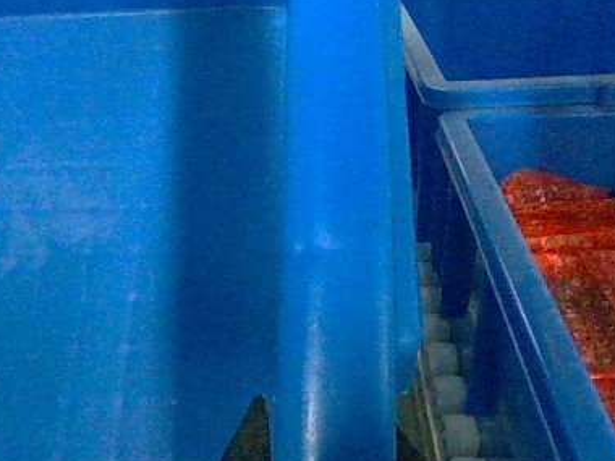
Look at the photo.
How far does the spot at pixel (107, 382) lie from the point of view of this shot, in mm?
236 millimeters
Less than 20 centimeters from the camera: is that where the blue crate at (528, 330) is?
no
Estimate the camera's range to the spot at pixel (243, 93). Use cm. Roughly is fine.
29 centimeters
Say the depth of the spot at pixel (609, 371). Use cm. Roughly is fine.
37 centimeters
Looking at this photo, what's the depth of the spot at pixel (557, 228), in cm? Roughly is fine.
46 centimeters
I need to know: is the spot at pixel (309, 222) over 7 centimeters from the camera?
yes
